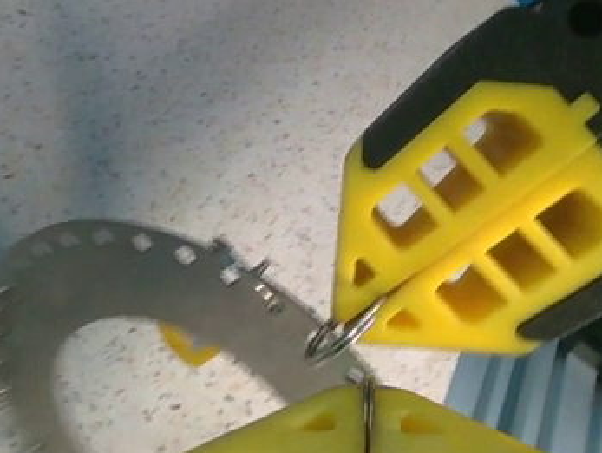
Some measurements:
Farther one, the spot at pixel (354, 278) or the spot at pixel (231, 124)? the spot at pixel (231, 124)
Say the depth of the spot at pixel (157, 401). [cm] approx. 27.6 cm
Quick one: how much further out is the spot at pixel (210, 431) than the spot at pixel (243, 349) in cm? approx. 13.9 cm
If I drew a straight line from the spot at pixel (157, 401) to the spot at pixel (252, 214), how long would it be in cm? approx. 10.7 cm
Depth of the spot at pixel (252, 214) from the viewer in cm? approx. 34.6 cm
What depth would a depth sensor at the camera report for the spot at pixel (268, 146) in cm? approx. 37.7 cm
